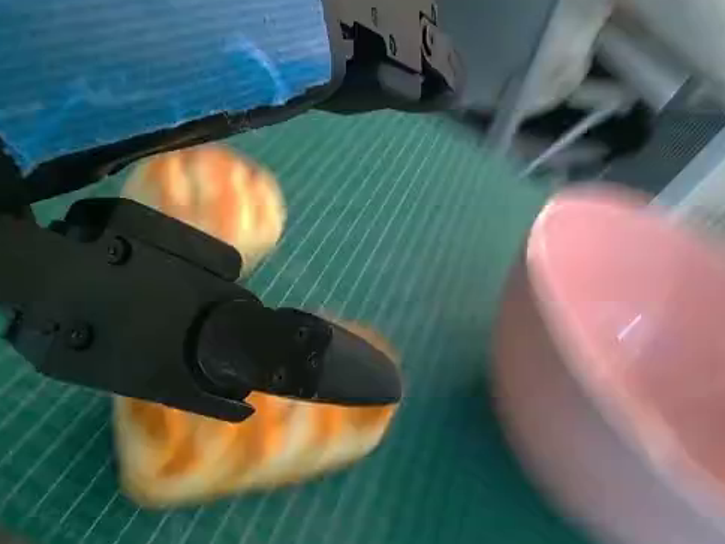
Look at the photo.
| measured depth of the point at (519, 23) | 90.5 centimetres. |
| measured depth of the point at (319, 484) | 24.0 centimetres. |
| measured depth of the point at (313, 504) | 23.3 centimetres. |
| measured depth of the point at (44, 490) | 19.7 centimetres. |
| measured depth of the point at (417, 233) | 37.6 centimetres. |
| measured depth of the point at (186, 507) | 21.2 centimetres. |
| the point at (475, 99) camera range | 99.9 centimetres. |
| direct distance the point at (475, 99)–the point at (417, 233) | 69.6 centimetres. |
